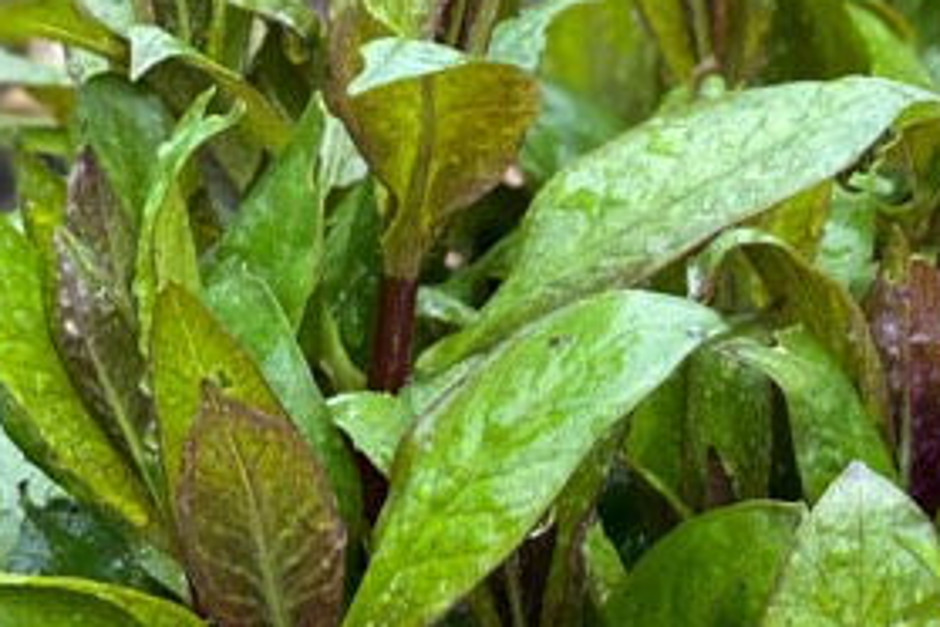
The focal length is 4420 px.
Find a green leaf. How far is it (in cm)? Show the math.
Position in the image: (678, 190)
Endpoints: (429, 359), (907, 89)
Size in the image = √((907 − 429)² + (359 − 89)²) = 549 px
Physical size ≈ 7.5 cm
Depth = focal length × physical size ÷ size in the image = 4420 × 7.5 ÷ 549 = 60.4 cm
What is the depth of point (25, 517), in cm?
64.6
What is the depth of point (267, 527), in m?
0.581
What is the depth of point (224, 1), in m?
0.634
